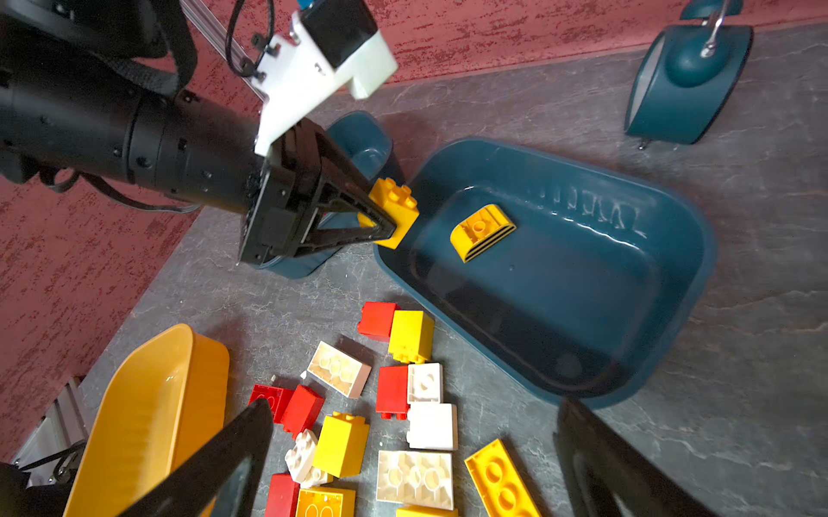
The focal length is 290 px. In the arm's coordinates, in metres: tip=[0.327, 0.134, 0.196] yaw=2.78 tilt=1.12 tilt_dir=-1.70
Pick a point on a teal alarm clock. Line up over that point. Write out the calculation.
Teal alarm clock: at (697, 56)
Going straight down, the gripper lands at: (501, 440)
Gap right in the image ≈ 0.197 m
Gap up in the image ≈ 0.214 m
Image right, in the arm's axes = (cos(yaw), sin(yaw)) = (cos(2.78), sin(2.78)) = (-0.935, 0.354)
Image up, in the arm's axes = (-sin(yaw), cos(yaw)) = (-0.354, -0.935)
Move = gap right * image right + gap up * image up = 0.197 * (-0.935, 0.354) + 0.214 * (-0.354, -0.935) = (-0.260, -0.130) m
Goal = tip + move = (0.327, 0.134) + (-0.260, -0.130) = (0.067, 0.004) m
Distance to move = sqrt((-0.260)^2 + (-0.130)^2) = 0.291 m
Already lined up (within 0.02 m)? 0.291 >= 0.02, so no
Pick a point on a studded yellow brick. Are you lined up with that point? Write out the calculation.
Studded yellow brick: at (392, 196)
Going straight down, the gripper lands at: (501, 440)
Gap right in the image ≈ -0.032 m
Gap up in the image ≈ 0.145 m
Image right, in the arm's axes = (cos(yaw), sin(yaw)) = (cos(2.78), sin(2.78)) = (-0.935, 0.354)
Image up, in the arm's axes = (-sin(yaw), cos(yaw)) = (-0.354, -0.935)
Move = gap right * image right + gap up * image up = -0.032 * (-0.935, 0.354) + 0.145 * (-0.354, -0.935) = (-0.021, -0.147) m
Goal = tip + move = (0.327, 0.134) + (-0.021, -0.147) = (0.306, -0.013) m
Distance to move = sqrt((-0.021)^2 + (-0.147)^2) = 0.148 m
Lined up (within 0.02 m)? 0.148 >= 0.02, so no
